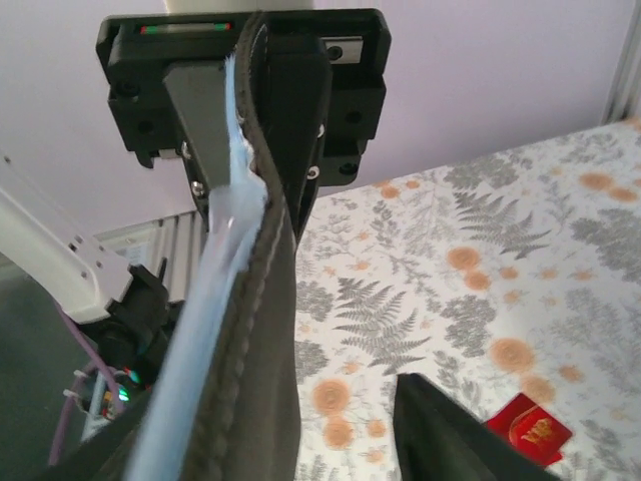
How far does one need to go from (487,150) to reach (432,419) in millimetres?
760

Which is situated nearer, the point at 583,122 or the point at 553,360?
the point at 553,360

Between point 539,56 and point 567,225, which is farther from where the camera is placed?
point 539,56

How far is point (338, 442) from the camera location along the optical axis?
1.397 feet

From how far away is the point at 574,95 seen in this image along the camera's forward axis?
0.727 metres

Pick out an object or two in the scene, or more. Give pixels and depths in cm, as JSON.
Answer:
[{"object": "holder", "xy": [249, 341], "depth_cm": 5.3}]

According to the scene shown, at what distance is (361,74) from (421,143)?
59.8cm

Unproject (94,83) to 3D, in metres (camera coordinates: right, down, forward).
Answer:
(-0.318, -0.220, 0.580)

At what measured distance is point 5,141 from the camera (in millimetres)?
606

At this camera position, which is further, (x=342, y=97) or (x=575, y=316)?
(x=575, y=316)

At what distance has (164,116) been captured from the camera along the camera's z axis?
0.153 metres

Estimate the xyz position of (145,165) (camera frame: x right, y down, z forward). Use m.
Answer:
(-0.075, -0.032, 0.179)

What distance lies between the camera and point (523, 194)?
2.101 ft

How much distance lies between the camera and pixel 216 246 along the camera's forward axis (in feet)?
0.213

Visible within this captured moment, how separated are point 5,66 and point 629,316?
81.5 cm

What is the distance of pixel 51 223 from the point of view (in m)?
0.354

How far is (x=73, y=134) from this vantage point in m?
0.621

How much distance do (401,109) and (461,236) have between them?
228 mm
